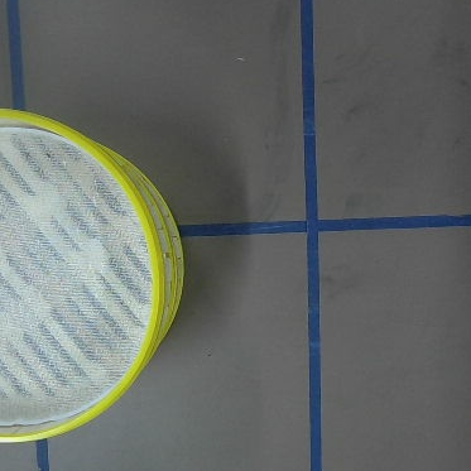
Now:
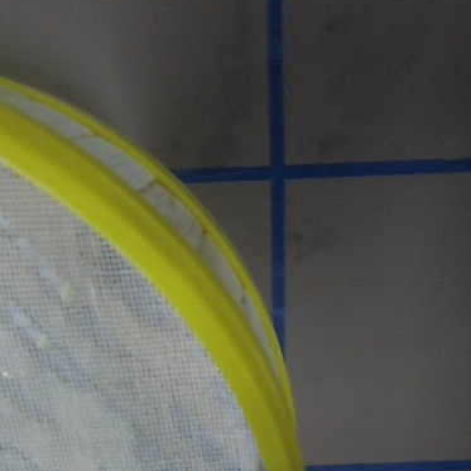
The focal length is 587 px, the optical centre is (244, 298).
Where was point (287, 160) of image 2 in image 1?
[320, 216]
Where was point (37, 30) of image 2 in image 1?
[118, 113]
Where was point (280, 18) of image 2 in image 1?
[314, 104]
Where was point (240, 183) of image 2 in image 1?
[281, 235]
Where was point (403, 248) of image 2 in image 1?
[419, 289]
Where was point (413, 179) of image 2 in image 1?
[425, 232]
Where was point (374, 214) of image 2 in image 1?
[393, 260]
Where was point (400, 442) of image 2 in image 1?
[423, 464]
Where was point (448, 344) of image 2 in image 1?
[461, 373]
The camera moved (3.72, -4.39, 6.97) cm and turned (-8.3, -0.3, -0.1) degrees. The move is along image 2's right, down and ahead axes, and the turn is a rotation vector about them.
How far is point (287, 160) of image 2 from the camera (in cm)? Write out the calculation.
In image 1: (320, 216)
Lens distortion: small
Corrected for the turn = (320, 216) rotated by (8.3, 0.3, 0.1) degrees = (326, 127)
Shift in x = 326 - 287 = 39 px
Pixels from centre = 326 - 244 = 82 px
Depth = (focal length * move right - pixels from centre * move ahead) / shift = (587 * 3.72 - 82 * 6.97) / 39 = (2183.64 - 571.54) / 39 = 1612.1 / 39 = 41.3 cm
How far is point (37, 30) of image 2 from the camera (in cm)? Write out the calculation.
In image 1: (118, 113)
Lens distortion: small
Corrected for the turn = (118, 113) rotated by (8.3, 0.3, 0.1) degrees = (114, 14)
Shift in x = 114 - 37 = 77 px
Pixels from centre = 114 - 244 = -130 px
Depth = (focal length * move right - pixels from centre * move ahead) / shift = (587 * 3.72 - (-130) * 6.97) / 77 = (2183.64 - (-906.1)) / 77 = 3089.74 / 77 = 40.1 cm
